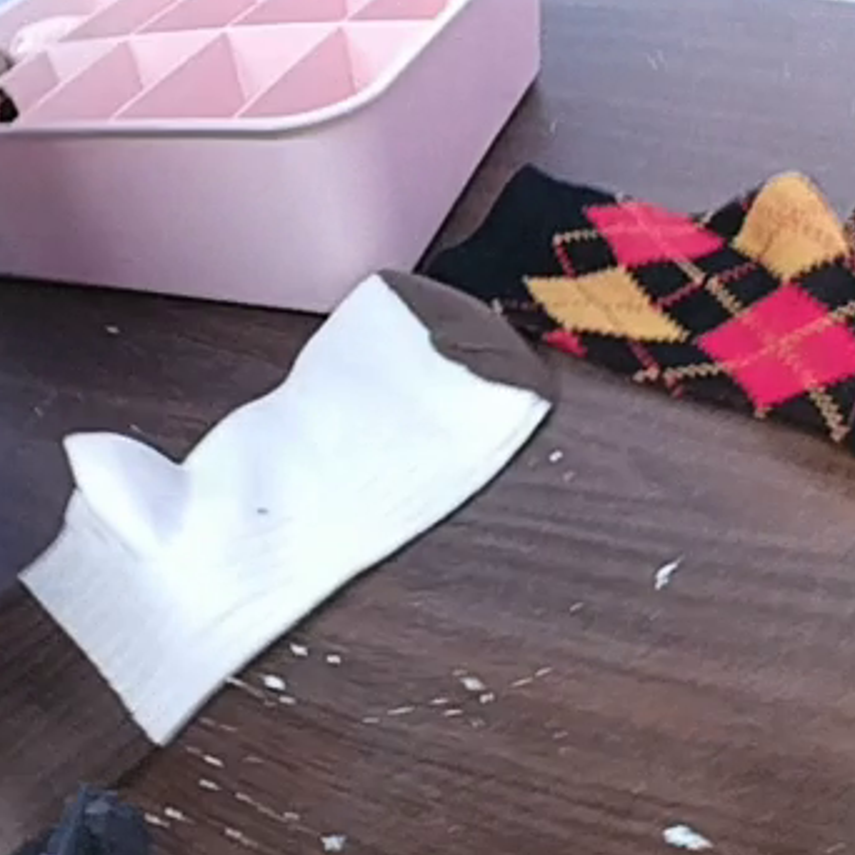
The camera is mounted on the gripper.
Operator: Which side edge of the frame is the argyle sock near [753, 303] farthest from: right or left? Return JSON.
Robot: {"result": "left"}
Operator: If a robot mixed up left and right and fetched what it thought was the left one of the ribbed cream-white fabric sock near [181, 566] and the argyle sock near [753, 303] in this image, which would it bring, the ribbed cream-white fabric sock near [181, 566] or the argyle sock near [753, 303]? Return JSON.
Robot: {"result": "the argyle sock"}
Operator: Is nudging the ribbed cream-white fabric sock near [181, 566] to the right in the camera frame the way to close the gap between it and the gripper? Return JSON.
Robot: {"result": "yes"}
